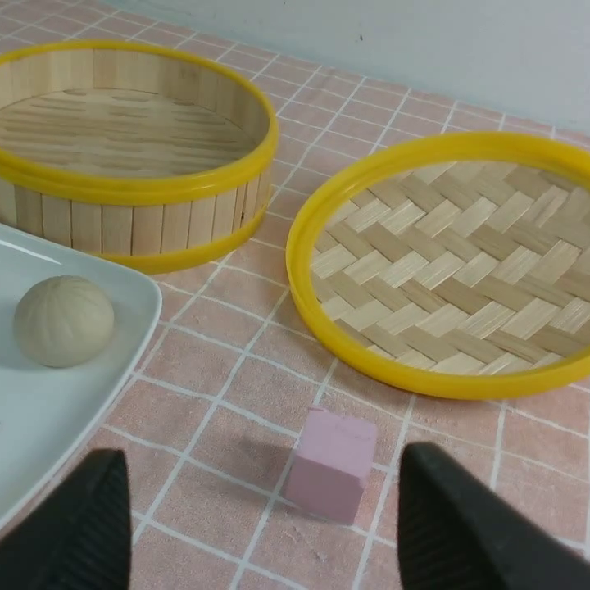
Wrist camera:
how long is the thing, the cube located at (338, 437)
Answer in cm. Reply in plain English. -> At its longest, the cube located at (338, 437) measures roughly 4.7 centimetres.
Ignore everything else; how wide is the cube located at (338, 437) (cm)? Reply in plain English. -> The cube located at (338, 437) is roughly 3.4 centimetres across.
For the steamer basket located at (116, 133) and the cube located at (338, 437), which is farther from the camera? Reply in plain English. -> Of the steamer basket located at (116, 133) and the cube located at (338, 437), the more distant from the viewpoint is the steamer basket.
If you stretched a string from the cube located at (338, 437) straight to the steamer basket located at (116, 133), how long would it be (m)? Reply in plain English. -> The Euclidean distance from the cube located at (338, 437) to the steamer basket located at (116, 133) measures 0.326 metres.
